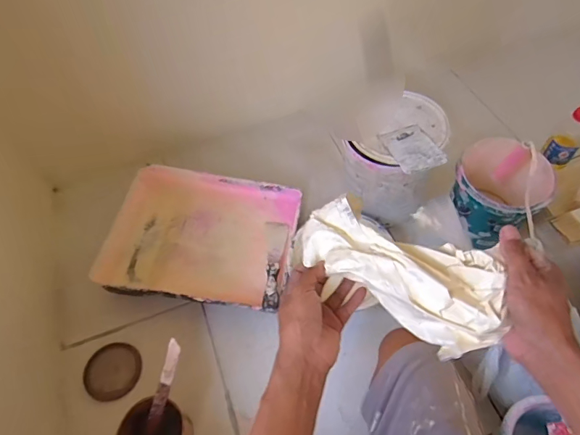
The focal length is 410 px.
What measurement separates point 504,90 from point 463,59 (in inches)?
7.80

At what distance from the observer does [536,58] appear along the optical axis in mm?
1481

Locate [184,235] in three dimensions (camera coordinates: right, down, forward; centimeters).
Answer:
(-22.3, 3.8, 87.9)

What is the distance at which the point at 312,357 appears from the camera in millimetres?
370

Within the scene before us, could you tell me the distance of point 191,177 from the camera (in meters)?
0.902

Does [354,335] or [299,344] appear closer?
[299,344]

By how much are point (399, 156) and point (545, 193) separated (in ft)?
0.904

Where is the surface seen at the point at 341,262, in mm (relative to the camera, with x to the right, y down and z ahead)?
(54, 46, 423)

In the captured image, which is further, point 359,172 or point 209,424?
point 359,172

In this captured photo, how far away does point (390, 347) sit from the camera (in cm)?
63.0

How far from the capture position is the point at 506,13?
147.5 cm

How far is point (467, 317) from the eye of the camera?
37.1cm

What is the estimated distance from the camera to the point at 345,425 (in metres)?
0.664

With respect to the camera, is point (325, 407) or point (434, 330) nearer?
point (434, 330)

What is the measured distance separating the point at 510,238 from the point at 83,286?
2.702 ft

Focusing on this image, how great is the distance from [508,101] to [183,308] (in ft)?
4.784

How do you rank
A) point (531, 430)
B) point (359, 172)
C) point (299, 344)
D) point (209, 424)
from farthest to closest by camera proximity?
1. point (359, 172)
2. point (209, 424)
3. point (531, 430)
4. point (299, 344)

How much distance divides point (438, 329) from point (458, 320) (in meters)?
0.033

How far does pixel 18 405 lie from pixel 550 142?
1041mm

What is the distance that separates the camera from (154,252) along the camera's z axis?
2.861ft

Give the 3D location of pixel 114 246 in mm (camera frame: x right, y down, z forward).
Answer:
(-362, 59, 859)

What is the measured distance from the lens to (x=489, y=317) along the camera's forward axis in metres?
0.357

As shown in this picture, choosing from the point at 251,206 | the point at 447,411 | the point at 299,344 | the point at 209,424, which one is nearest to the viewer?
the point at 299,344
